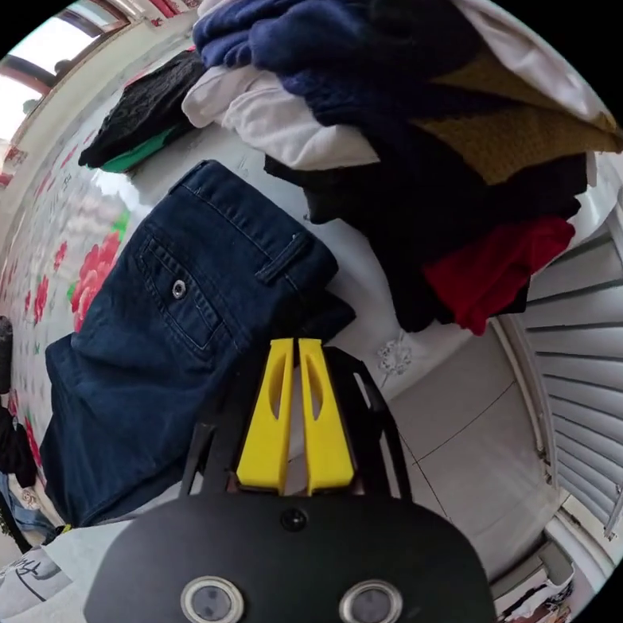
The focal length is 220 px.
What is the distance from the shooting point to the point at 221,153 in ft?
0.900

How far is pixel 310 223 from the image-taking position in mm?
231

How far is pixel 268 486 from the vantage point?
51 mm

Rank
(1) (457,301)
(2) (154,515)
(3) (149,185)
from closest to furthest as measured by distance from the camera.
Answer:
(2) (154,515) < (1) (457,301) < (3) (149,185)

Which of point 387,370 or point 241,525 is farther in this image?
point 387,370

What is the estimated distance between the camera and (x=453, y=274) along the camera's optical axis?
159mm

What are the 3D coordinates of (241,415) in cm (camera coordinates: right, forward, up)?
(-2.5, 7.1, -3.6)

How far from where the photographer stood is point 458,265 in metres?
0.155

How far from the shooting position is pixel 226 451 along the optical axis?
58 millimetres

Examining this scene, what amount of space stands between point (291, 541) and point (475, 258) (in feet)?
0.649

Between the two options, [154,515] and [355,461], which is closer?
[154,515]

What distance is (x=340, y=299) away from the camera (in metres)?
0.203

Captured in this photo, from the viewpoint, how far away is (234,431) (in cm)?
6.5

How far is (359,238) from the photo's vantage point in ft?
0.725

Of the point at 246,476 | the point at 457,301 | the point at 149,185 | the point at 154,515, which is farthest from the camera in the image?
the point at 149,185

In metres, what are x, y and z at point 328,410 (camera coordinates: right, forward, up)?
(0.006, 0.075, -0.035)

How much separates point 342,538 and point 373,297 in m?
0.194

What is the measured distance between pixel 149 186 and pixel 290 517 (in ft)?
1.517

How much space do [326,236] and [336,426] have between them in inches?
7.64

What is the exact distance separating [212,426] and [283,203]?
0.239 metres

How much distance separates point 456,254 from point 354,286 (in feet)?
0.313

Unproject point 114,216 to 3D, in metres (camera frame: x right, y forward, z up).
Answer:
(-0.360, 0.308, 0.199)

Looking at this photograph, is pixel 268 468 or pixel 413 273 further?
pixel 413 273
